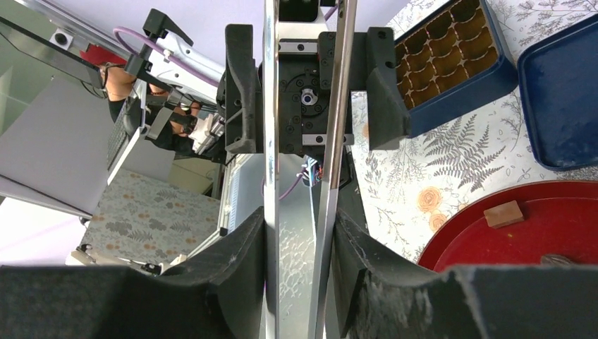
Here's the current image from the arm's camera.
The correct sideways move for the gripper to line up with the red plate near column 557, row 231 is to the right.
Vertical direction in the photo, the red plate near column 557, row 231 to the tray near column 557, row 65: up.
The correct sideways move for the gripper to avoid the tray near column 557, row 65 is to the left.
